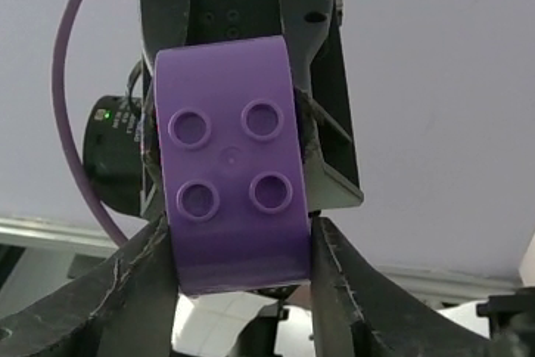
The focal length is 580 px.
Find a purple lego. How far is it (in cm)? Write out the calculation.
Pixel: (232, 164)
Edge pixels: (217, 44), (246, 289)
Apparent size = sqrt((246 - 217)^2 + (289 - 44)^2) = 247 px
Actual size ≈ 5.8 cm
Depth = focal length * actual size / apparent size = 580 * 5.8 / 247 = 13.6 cm
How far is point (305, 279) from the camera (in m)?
0.14
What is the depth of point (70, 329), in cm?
7.6
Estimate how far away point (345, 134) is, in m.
0.20
